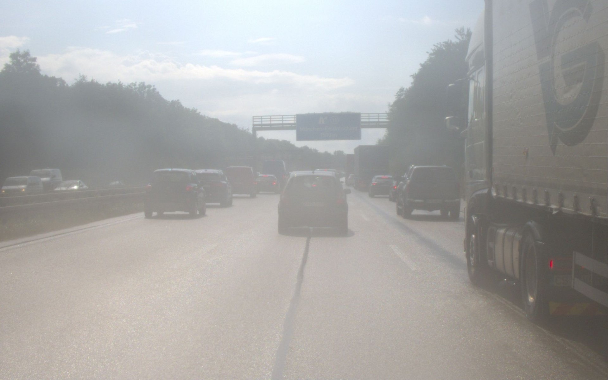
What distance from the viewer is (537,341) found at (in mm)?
10096

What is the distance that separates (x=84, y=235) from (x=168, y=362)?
57.5 feet

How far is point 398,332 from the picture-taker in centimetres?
1051

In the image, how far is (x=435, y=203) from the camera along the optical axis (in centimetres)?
3539

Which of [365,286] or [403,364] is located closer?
[403,364]

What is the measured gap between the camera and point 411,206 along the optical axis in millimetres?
35637

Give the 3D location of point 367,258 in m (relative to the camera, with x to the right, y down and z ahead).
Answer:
(1.18, 1.30, 19.67)

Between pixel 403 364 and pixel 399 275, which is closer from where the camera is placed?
pixel 403 364

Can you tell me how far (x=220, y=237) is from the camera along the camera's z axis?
2547 centimetres

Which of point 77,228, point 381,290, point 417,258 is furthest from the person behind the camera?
point 77,228

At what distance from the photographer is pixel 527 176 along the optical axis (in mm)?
11001

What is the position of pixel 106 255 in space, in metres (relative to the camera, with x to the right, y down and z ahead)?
(-3.58, 1.26, 19.81)

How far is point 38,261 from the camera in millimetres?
18715

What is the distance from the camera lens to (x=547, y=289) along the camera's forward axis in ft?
33.5

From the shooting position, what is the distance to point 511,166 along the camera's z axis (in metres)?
12.2

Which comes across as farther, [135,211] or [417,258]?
[135,211]

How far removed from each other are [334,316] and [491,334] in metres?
1.89

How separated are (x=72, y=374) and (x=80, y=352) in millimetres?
857

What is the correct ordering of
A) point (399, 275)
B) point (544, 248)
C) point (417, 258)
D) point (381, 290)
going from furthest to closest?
point (417, 258), point (399, 275), point (381, 290), point (544, 248)

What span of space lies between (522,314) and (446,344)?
863 mm

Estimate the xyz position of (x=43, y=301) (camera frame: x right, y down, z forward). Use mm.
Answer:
(-3021, 1342, 12668)

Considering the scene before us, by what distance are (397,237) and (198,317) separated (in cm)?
1473

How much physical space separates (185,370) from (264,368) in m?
0.64
